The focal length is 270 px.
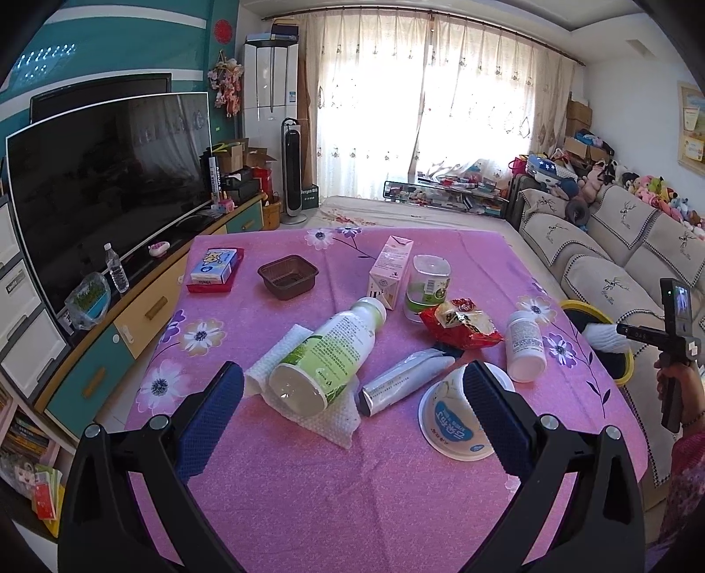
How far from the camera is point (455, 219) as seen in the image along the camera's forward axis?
218.3cm

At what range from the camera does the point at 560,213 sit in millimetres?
1704

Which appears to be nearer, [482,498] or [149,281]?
[482,498]

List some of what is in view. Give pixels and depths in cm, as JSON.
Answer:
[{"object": "table", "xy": [308, 506], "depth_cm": 15.6}, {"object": "shiny red snack bag", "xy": [460, 324], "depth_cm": 26.1}, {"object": "small white bottle", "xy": [524, 346], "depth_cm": 24.2}, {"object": "green-labelled bottle", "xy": [326, 352], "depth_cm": 20.7}, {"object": "round white tub", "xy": [454, 427], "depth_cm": 18.6}, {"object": "silvery tube", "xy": [402, 386], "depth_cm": 23.4}]

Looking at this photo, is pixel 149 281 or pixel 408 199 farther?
pixel 408 199

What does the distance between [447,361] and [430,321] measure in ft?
0.169

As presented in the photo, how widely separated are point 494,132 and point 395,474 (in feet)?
10.077

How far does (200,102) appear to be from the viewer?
132.1 cm

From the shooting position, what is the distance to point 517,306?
1.191 feet

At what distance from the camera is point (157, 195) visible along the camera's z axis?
4.155 feet

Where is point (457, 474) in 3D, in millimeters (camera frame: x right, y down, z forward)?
(91, 155, 177)

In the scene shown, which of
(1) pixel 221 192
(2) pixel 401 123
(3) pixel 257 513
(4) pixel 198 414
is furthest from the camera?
(2) pixel 401 123

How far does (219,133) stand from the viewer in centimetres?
186.8

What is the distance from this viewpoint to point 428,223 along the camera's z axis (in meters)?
2.062

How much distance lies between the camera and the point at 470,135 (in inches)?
90.05

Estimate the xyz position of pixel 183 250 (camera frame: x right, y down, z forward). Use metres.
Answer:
(-0.882, -0.215, 1.240)

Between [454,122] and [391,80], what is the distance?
774mm

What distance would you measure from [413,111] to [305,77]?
3.856 feet
